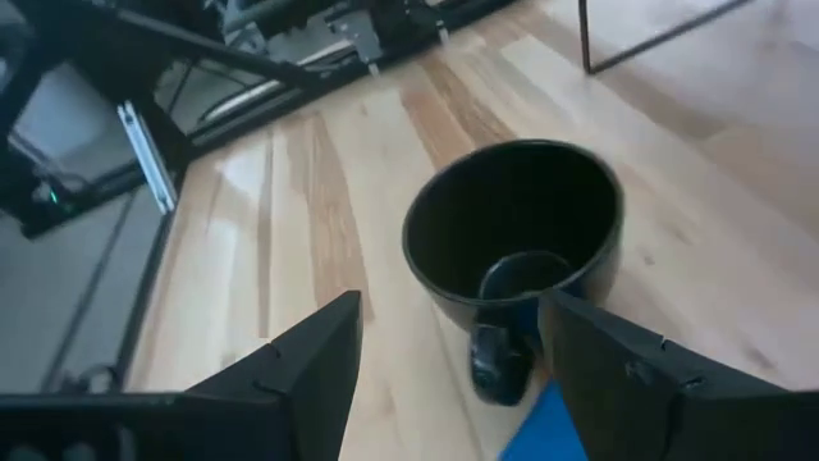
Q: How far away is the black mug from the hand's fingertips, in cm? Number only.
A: 17.0
